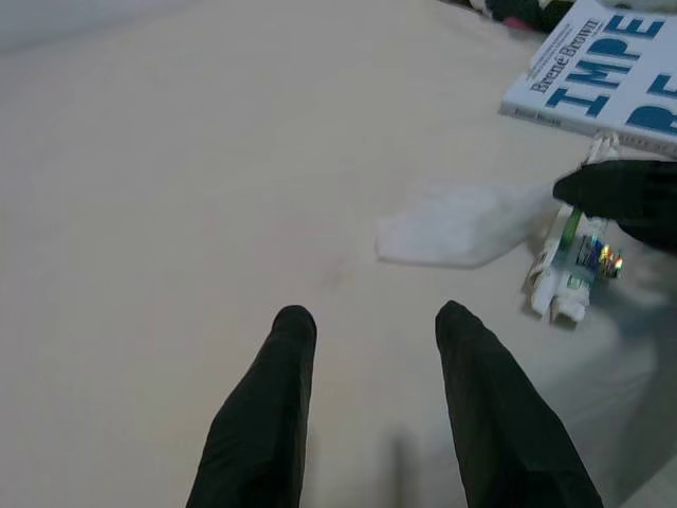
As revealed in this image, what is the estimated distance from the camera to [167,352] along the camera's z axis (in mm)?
238

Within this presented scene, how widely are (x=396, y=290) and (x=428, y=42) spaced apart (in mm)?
336

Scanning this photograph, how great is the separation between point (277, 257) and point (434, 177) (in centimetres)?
12.5

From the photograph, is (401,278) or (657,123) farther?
(657,123)

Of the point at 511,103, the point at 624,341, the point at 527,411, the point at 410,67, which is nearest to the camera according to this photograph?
the point at 527,411

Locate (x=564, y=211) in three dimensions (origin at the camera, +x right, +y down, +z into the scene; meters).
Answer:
(0.133, -0.025, 0.258)

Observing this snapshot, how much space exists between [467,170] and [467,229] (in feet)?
0.194

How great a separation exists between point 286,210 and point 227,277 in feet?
0.218

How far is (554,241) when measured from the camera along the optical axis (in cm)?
24.4

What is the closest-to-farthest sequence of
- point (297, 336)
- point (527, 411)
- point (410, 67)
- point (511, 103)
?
1. point (527, 411)
2. point (297, 336)
3. point (511, 103)
4. point (410, 67)

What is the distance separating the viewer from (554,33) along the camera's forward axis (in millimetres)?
373

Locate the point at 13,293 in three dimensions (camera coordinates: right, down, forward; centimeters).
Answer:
(-21.9, 2.7, 28.6)

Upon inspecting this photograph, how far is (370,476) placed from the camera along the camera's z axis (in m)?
0.192

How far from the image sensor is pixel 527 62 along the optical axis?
398 millimetres

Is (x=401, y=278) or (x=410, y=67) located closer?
(x=401, y=278)

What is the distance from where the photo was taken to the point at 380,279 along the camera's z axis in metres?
0.253

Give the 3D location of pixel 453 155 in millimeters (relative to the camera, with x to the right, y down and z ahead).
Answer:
(83, -73, 321)

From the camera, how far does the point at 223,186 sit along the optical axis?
336 mm

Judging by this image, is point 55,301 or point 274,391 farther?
point 55,301

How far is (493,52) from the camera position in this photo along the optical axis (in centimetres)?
42.5

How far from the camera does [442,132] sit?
13.50 inches

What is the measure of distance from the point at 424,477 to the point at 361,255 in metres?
0.127

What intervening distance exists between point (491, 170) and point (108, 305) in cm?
26.8
